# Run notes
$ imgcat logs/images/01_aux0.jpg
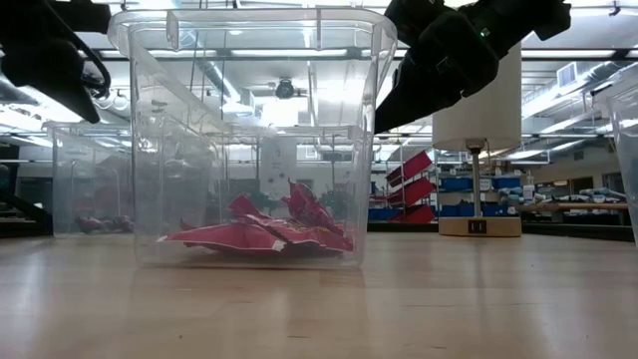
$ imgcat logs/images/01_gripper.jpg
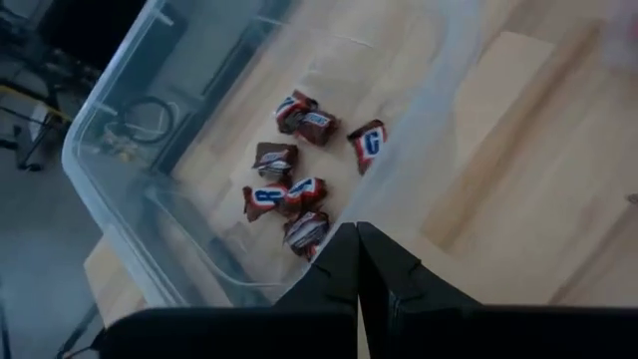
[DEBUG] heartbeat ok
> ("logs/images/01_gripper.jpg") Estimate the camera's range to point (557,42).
Approx. 23.9 cm
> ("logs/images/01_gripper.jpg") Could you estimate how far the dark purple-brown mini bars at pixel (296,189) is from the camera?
Approx. 29.7 cm
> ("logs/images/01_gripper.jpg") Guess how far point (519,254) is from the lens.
Approx. 21.1 cm
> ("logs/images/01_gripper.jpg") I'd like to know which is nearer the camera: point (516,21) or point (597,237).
Point (597,237)
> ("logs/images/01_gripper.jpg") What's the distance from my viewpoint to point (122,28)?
Approx. 189.9 cm
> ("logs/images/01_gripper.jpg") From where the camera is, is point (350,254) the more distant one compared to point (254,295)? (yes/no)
No
